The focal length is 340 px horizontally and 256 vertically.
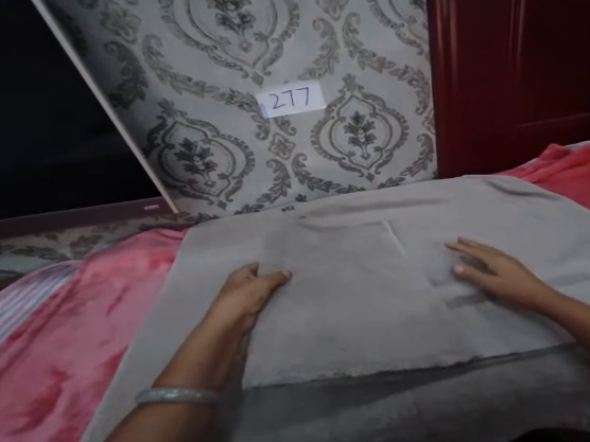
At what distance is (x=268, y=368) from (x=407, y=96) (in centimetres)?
67.1

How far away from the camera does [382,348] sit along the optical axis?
0.368 m

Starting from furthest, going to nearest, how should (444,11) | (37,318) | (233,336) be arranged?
1. (37,318)
2. (444,11)
3. (233,336)

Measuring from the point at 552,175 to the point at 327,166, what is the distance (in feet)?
1.717

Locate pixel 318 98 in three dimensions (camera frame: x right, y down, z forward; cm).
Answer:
(4.9, -32.7, 67.4)

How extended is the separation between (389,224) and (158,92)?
21.06 inches

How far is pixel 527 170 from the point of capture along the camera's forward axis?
71.4cm

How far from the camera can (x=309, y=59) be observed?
24.52 inches

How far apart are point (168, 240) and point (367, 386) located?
0.569 metres

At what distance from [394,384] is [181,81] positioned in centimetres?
70.1

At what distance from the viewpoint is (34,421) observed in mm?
487

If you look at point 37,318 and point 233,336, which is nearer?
point 233,336

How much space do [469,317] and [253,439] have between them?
0.283 meters

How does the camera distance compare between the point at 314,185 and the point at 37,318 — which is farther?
the point at 314,185

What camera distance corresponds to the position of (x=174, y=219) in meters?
0.849

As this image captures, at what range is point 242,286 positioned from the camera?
0.406 meters

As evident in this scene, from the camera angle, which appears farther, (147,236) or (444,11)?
(147,236)

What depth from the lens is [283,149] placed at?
0.745 meters

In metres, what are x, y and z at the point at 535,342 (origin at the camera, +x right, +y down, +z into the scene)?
(0.280, 0.186, 0.365)

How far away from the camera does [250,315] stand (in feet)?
1.283

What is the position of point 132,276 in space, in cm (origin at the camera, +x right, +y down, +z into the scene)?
(-28.9, 12.9, 72.1)

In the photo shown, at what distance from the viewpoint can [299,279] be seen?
46.0cm

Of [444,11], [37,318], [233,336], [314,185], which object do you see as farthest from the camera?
[314,185]
